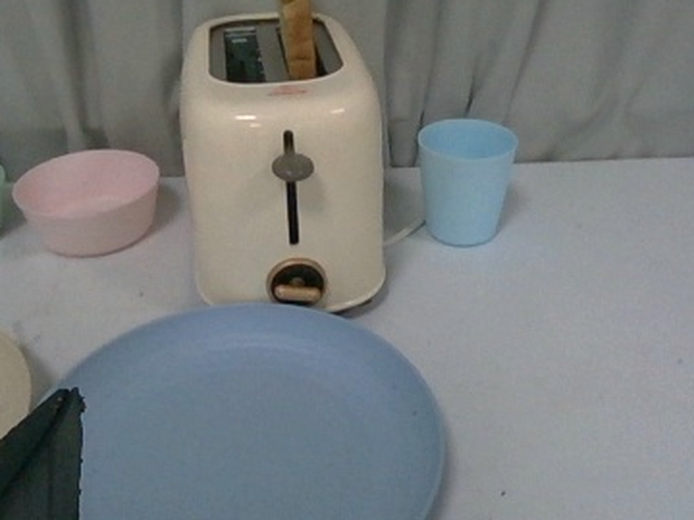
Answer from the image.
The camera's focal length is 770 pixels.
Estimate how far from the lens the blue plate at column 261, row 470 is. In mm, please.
418
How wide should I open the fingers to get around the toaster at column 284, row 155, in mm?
125
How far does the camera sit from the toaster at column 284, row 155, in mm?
457
